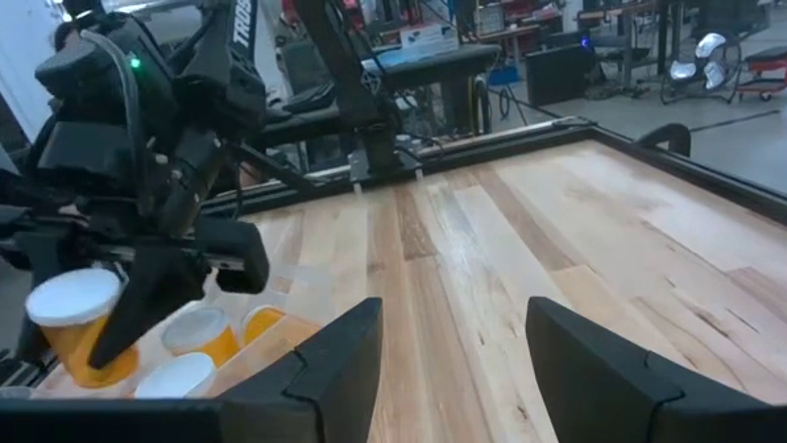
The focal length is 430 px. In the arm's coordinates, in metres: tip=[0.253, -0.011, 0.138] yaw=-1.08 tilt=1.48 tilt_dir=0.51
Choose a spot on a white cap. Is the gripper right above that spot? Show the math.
White cap: at (75, 297)
Where the gripper would land: below the picture
Offset right in the picture ≈ -0.226 m
Offset up in the picture ≈ 0.123 m
Picture right, in the arm's axes = (cos(yaw), sin(yaw)) = (cos(-1.08), sin(-1.08)) = (0.471, -0.882)
Picture up, in the arm's axes = (-sin(yaw), cos(yaw)) = (0.882, 0.471)
Move = offset right · picture right + offset up · picture up = -0.226 · (0.471, -0.882) + 0.123 · (0.882, 0.471) = (0.002, 0.257) m
Target = tip + move = (0.253, -0.011) + (0.002, 0.257) = (0.255, 0.246) m
Length of the move = √(0.002² + 0.257²) = 0.257 m
Lined up (within 0.02 m)? 0.257 ≥ 0.02, so no
